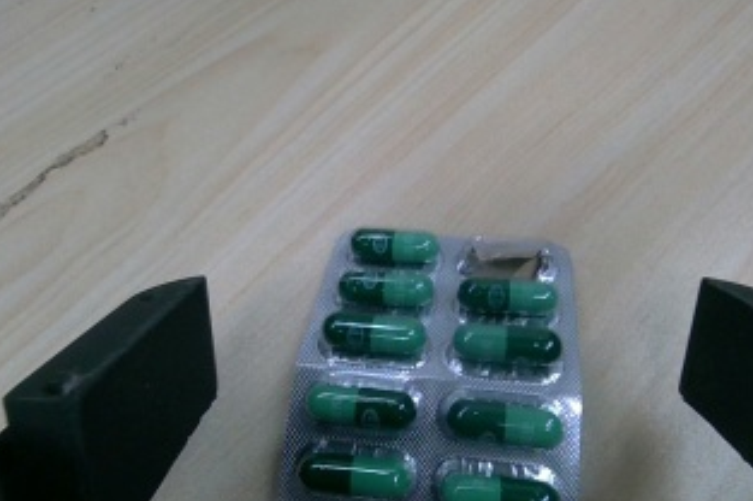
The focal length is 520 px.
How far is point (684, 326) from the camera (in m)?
0.121
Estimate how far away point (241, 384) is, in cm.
12.3
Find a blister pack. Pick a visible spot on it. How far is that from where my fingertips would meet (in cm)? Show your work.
Where the fingertips would meet: pixel (446, 297), depth ≈ 11.4 cm
Blister pack: pixel (434, 437), depth ≈ 10.6 cm
Forward = object depth − fingertip depth = 10.6 − 11.4 = -0.8 cm
Right of the fingertips ≈ -0.3 cm
Down from the fingertips ≈ 2.8 cm
Straight-line distance = √(forward² + right² + down²) = √((-0.8)² + (-0.3)² + 2.8²) = 2.9 cm
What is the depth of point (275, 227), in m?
0.141
